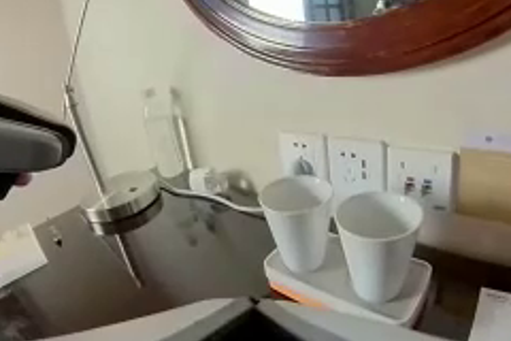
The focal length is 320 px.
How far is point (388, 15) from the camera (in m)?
0.342
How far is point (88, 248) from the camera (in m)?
0.535
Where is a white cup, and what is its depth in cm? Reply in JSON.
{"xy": [294, 214], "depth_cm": 31.5}
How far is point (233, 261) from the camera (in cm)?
46.1
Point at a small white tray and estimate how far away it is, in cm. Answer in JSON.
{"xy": [326, 288], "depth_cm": 32.8}
